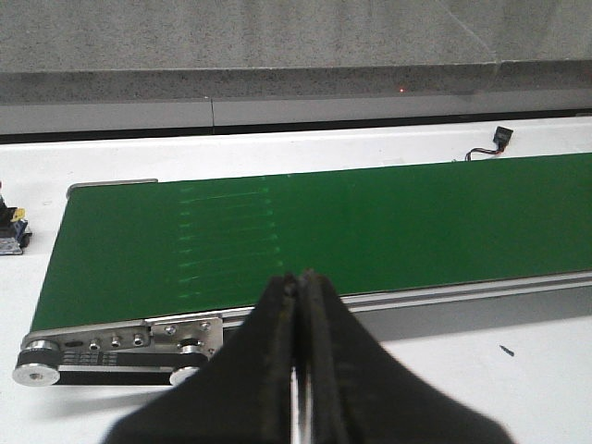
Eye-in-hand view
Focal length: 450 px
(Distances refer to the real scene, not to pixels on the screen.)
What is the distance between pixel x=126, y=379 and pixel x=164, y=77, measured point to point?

Approximately 0.348 m.

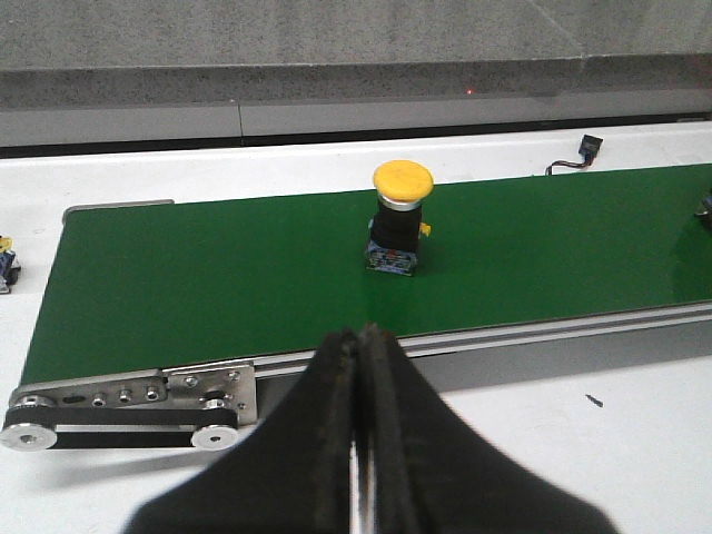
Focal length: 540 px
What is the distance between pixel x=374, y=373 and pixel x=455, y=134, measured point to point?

Approximately 0.594 m.

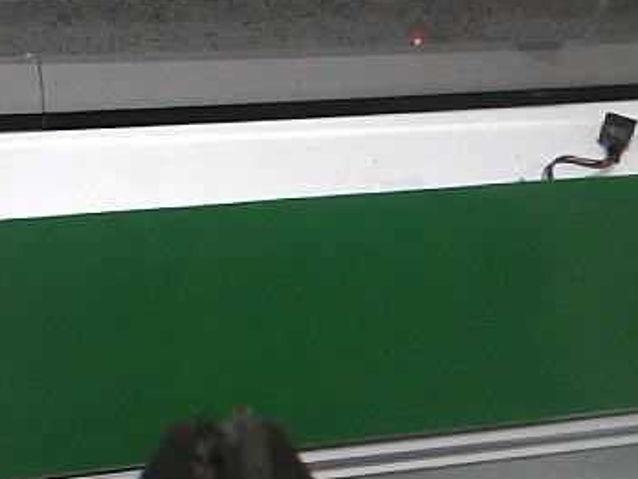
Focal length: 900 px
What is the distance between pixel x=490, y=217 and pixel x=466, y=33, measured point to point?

Approximately 0.203 m.

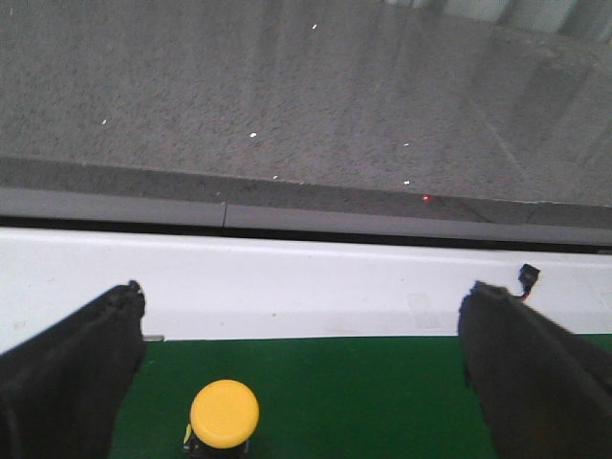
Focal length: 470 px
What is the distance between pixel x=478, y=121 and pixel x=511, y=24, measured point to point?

Approximately 0.571 m.

